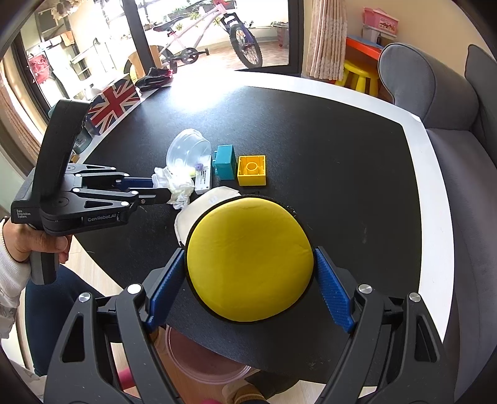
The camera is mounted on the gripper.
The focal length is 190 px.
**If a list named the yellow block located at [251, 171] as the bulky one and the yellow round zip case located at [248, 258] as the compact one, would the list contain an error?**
Yes.

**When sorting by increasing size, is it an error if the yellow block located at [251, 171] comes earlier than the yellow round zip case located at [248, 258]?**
No.

